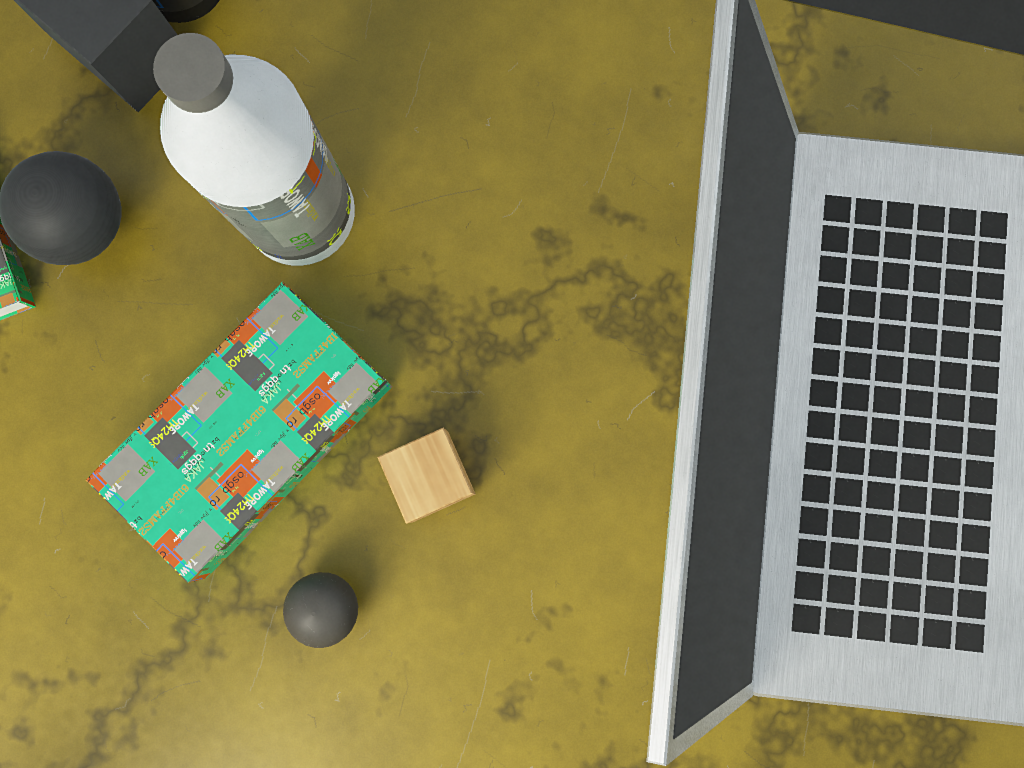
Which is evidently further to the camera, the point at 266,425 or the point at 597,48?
the point at 597,48

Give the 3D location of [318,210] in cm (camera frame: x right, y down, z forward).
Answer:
(-10.6, -9.5, 56.5)

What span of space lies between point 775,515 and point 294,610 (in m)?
0.284

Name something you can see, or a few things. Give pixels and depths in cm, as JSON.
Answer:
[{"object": "laptop", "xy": [843, 421], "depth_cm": 61.2}, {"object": "ball", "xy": [60, 208], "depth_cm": 58.0}]

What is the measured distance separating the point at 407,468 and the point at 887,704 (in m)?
0.309

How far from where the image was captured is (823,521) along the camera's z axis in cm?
60.5

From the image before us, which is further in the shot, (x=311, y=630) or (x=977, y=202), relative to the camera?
(x=977, y=202)

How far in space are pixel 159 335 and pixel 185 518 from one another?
0.399ft

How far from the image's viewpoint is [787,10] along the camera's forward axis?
25.79 inches

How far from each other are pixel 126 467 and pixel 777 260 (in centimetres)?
39.1

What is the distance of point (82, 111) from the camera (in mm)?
652

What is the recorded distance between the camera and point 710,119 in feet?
1.431

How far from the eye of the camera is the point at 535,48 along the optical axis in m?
0.654

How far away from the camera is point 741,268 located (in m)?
0.488

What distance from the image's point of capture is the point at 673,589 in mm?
413

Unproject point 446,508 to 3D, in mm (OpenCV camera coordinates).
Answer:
(-40, 75, 621)

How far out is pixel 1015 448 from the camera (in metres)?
0.610

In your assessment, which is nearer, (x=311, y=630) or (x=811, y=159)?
(x=311, y=630)
